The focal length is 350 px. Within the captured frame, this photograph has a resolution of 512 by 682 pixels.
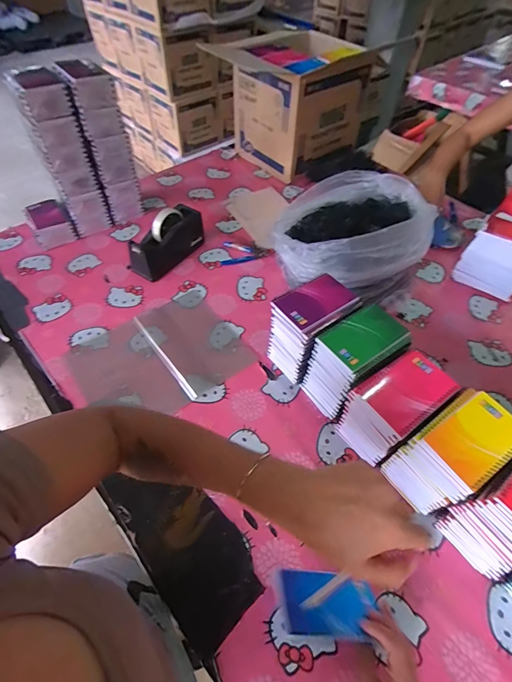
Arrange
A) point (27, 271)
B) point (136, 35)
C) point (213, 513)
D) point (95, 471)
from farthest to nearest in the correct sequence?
point (136, 35), point (27, 271), point (213, 513), point (95, 471)

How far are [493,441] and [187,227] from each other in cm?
76.1

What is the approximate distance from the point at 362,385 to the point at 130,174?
85.2 cm

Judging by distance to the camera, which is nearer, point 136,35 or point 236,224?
point 236,224

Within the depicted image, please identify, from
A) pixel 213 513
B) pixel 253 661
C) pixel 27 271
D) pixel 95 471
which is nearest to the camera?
pixel 95 471

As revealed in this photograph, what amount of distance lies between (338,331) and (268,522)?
32.0 cm

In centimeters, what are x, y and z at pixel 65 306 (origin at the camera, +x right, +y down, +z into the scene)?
(-45.1, -8.1, 81.6)

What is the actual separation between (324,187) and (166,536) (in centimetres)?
83.2

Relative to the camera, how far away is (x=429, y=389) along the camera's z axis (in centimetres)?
51.0

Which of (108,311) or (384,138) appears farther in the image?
(384,138)

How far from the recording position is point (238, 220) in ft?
3.437

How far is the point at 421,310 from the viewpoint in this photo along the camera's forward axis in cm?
81.9

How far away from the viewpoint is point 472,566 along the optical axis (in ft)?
1.679

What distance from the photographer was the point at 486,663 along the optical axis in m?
0.447

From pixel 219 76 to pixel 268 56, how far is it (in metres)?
1.395

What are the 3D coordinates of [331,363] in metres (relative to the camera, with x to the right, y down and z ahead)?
(0.124, 0.038, 0.580)

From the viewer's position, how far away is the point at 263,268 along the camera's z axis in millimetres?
898

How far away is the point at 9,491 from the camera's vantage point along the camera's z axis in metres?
0.225

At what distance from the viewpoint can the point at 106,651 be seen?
0.221 metres

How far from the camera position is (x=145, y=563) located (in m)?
0.505

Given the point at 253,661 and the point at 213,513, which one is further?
the point at 213,513

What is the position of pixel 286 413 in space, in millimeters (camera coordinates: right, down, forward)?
(57, 137, 654)

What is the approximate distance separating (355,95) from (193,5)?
5.478 feet
